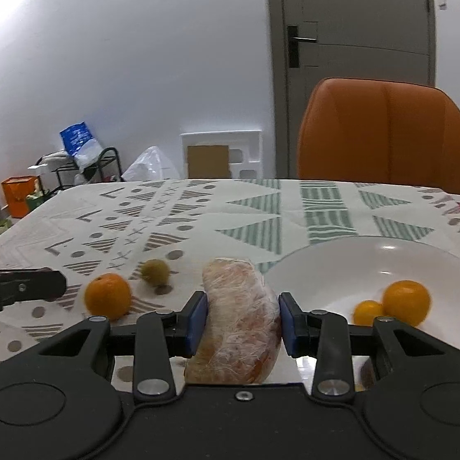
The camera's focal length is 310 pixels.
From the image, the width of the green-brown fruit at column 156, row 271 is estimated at twenty-eight millimetres.
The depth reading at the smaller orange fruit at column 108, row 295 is two hundred thirty-one millimetres.
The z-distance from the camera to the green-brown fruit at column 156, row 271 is two hundred seventy-four millimetres.
